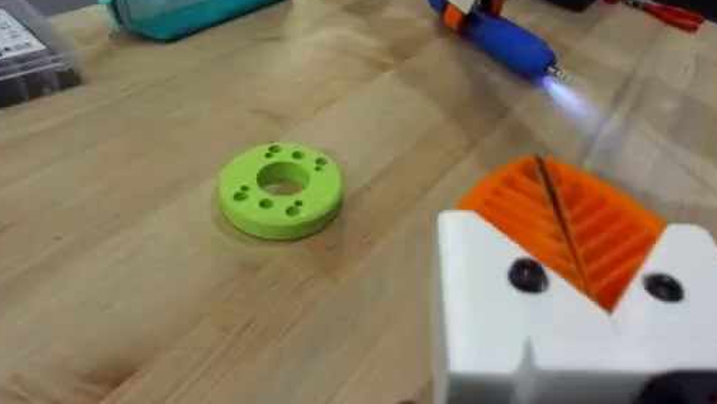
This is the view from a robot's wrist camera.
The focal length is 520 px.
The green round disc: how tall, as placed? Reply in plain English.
The green round disc rises 21 mm from the work surface.

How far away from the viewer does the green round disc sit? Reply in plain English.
The green round disc has a depth from the camera of 394 mm.

